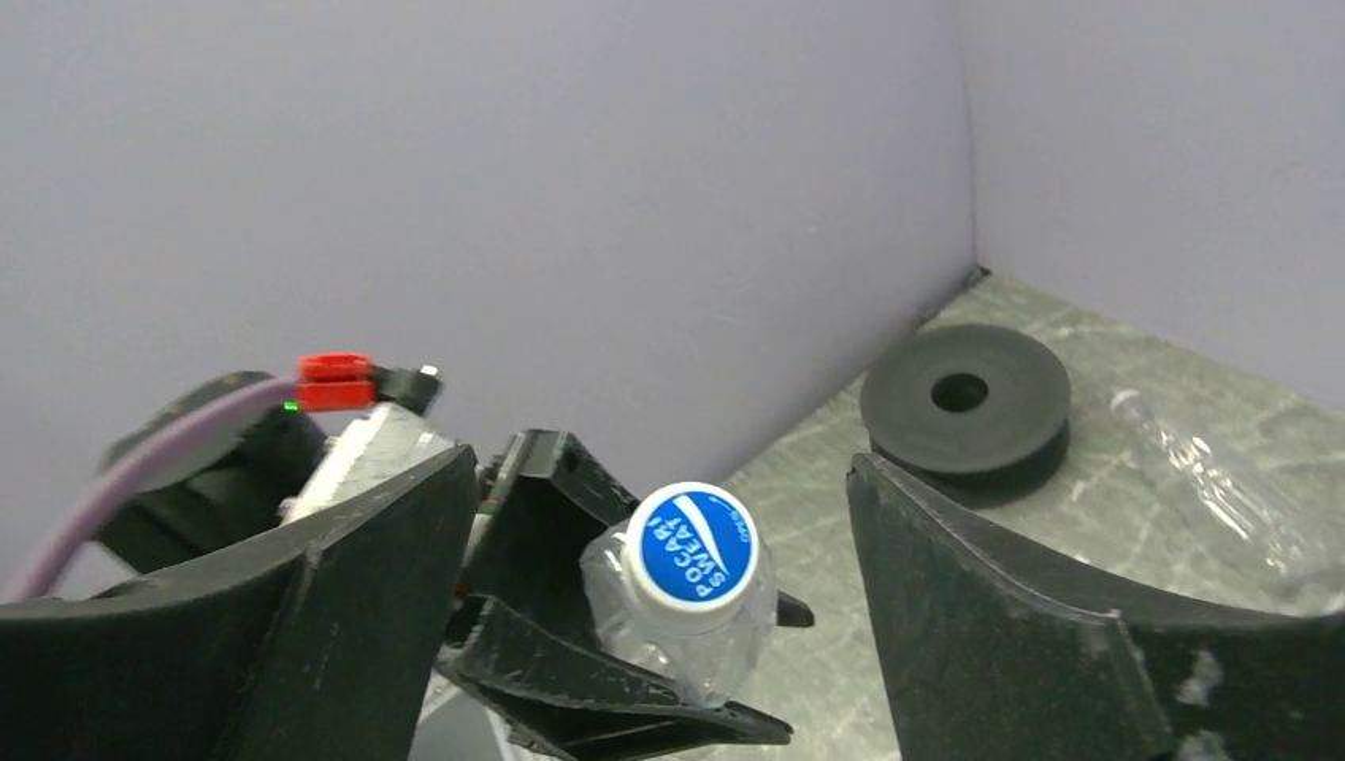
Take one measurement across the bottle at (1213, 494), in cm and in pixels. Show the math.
Real size: about 7.6 cm
Endpoints: (1189, 525), (1242, 459)
Size in pixels = sqrt((1242 - 1189)^2 + (525 - 459)^2) = 85 px
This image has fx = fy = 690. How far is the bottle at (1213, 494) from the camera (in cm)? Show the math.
Distance from the camera = focal length * real size / size in pixels = 690 * 7.6 / 85 = 61.7 cm
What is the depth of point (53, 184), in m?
0.43
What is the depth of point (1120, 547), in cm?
59.8
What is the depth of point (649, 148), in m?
0.61
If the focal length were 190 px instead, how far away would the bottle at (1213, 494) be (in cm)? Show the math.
Distance from the camera = focal length * real size / size in pixels = 190 * 7.6 / 85 = 17.0 cm
